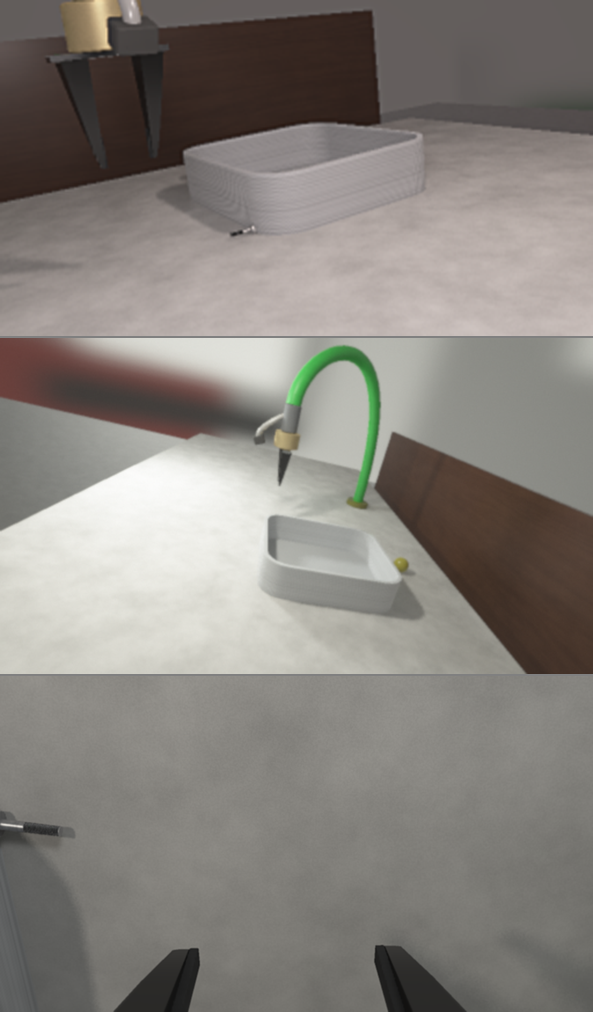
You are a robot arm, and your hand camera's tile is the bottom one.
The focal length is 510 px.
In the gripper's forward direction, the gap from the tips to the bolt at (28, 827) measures 0.108 metres.
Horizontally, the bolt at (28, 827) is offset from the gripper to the left.
